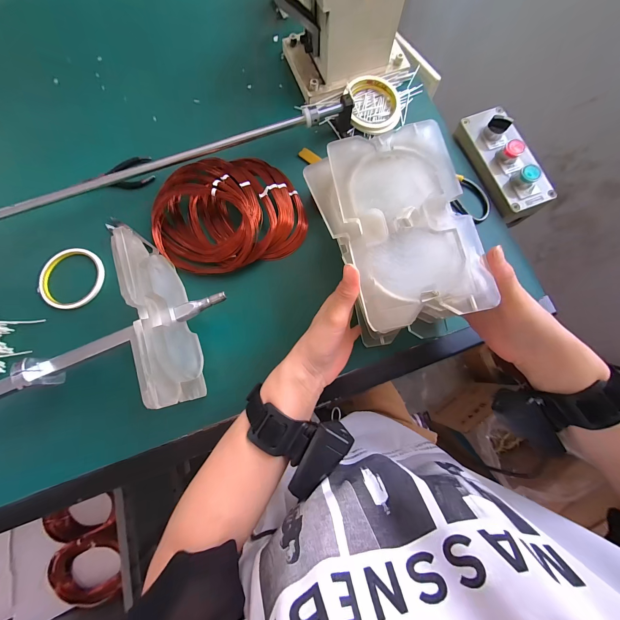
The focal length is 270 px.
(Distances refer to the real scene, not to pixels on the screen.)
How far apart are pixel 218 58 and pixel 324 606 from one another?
710 mm

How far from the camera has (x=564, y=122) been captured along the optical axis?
2.565 ft

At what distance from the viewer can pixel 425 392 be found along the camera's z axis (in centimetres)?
113.1

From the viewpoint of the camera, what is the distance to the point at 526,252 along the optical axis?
1075 mm

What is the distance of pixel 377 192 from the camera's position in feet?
0.840

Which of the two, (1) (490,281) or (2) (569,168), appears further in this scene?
(2) (569,168)

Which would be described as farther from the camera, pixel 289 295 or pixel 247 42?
pixel 247 42

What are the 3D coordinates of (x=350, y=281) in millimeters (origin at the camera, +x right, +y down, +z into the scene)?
(34, -24, 229)

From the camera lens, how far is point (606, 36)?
64.4cm

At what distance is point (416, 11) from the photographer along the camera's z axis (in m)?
1.044

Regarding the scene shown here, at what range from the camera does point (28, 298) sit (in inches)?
14.99

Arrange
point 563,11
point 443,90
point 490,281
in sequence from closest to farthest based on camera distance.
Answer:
point 490,281 < point 563,11 < point 443,90

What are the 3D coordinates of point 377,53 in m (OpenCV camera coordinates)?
(0.106, -0.404, 0.425)

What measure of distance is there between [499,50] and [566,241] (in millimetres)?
678

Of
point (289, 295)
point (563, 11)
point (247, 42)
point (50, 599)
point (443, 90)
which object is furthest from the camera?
point (443, 90)

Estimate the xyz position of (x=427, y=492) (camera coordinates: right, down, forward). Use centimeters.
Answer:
(9.1, 14.1, 20.9)

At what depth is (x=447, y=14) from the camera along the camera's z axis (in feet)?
3.228

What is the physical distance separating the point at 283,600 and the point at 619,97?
110.4 centimetres

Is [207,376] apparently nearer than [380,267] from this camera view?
No

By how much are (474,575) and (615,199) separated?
3.233 ft

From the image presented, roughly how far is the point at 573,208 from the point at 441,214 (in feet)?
3.047

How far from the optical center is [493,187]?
1.337 feet

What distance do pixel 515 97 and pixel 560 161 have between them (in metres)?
0.288
